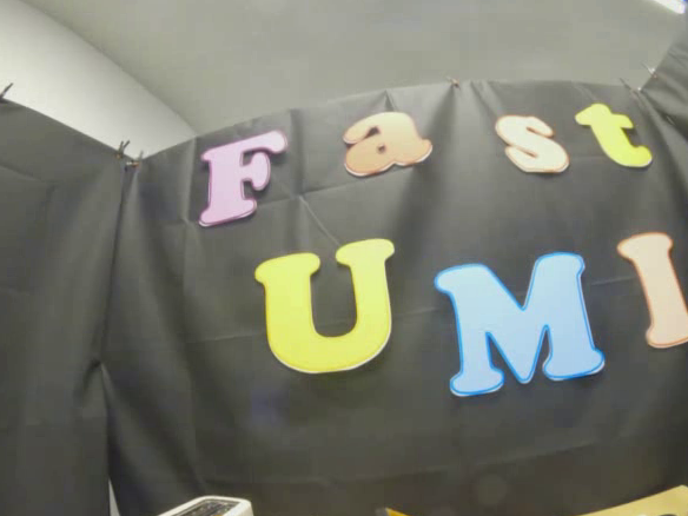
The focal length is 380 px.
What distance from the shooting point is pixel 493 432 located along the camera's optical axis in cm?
69.5

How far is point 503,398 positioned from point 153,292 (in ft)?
3.213

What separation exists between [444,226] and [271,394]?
619 mm

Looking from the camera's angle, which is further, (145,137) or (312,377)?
(145,137)

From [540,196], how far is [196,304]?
3.141 ft

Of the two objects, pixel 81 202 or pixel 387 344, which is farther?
pixel 81 202

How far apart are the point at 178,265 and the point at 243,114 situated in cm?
184.5

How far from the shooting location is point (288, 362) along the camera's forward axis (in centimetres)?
84.0

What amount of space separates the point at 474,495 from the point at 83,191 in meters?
1.531

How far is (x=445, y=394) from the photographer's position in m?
0.753

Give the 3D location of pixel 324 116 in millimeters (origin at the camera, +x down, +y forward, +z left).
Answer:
(-538, 1168, 53)

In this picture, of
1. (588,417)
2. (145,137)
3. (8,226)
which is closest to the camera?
(588,417)

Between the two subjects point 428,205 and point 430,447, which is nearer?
point 430,447

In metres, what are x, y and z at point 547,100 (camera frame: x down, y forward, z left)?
(-0.609, 0.986, -0.644)

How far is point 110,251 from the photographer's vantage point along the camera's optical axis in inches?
42.43

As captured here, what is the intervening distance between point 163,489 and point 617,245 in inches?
55.69

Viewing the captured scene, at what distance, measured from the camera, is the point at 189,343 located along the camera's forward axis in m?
0.909

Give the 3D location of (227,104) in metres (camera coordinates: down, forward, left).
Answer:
(-1.232, 2.307, 0.741)

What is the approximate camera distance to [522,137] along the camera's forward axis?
0.945 m

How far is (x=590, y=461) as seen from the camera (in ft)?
1.974

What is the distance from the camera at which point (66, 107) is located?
4.344 ft

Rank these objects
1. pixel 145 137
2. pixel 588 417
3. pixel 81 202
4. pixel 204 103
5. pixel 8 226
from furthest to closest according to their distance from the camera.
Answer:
pixel 204 103 > pixel 145 137 > pixel 81 202 > pixel 8 226 > pixel 588 417

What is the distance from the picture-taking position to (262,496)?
731 millimetres
